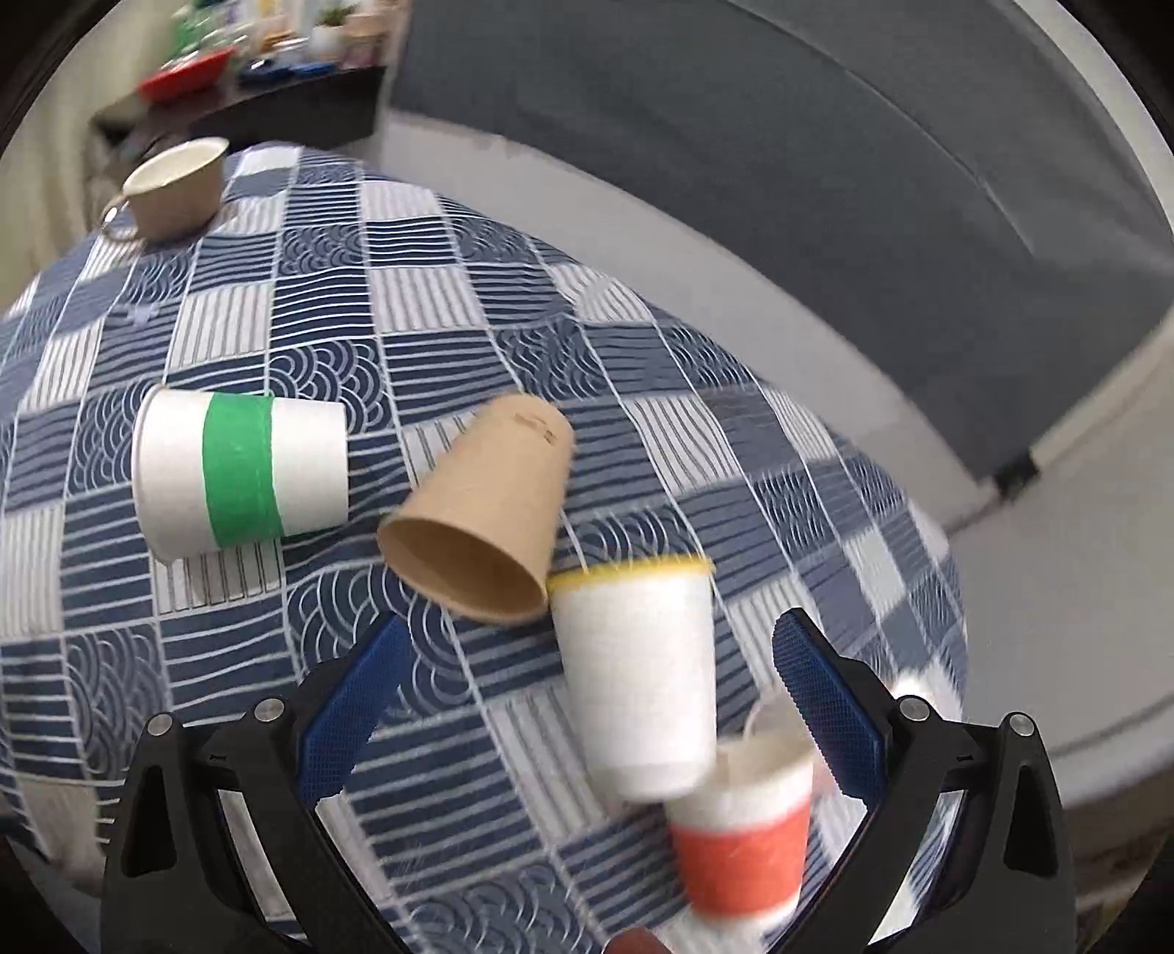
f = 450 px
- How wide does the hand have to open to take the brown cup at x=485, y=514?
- Roughly 5.9 centimetres.
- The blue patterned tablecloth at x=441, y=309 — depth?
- That's 27.9 centimetres.
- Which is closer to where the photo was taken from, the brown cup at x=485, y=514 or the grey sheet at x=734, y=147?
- The brown cup, I think.
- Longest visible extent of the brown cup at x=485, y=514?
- 9.6 centimetres, roughly.
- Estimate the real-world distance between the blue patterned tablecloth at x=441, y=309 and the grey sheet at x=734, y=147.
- About 40.2 centimetres apart.
